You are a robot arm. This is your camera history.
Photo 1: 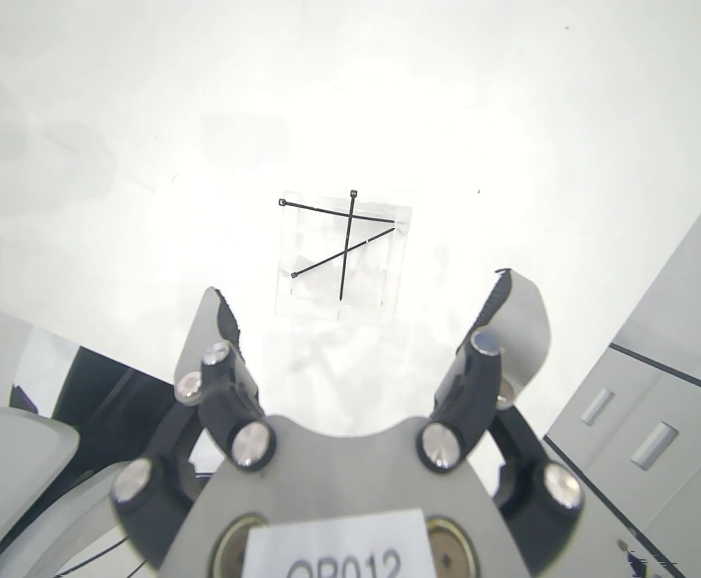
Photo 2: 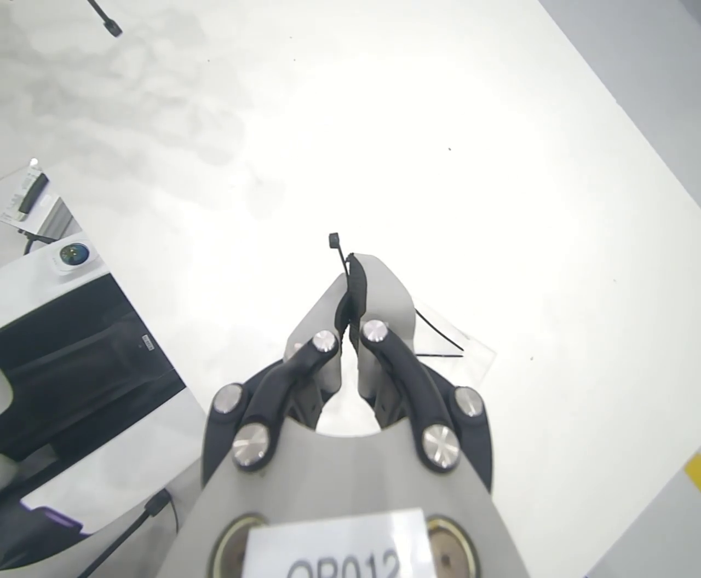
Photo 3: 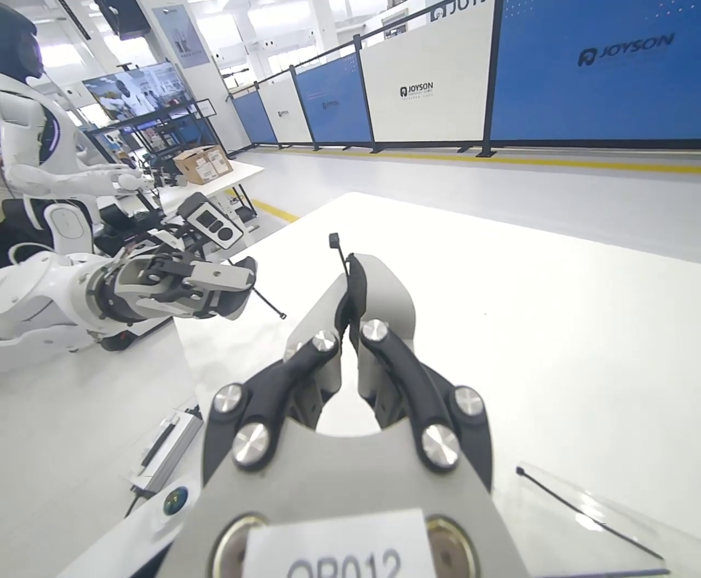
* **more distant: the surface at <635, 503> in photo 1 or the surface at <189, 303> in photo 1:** surface at <635, 503> in photo 1
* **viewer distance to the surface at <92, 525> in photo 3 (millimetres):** 879
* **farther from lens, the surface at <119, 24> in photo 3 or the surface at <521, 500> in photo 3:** surface at <119, 24> in photo 3
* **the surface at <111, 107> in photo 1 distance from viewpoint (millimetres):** 197
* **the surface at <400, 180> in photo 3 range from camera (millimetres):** 2222
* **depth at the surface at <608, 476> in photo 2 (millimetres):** 249
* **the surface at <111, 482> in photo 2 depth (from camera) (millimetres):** 523
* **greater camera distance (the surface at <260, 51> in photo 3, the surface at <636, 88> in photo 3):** surface at <260, 51> in photo 3
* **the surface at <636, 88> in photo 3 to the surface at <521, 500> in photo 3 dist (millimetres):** 2399
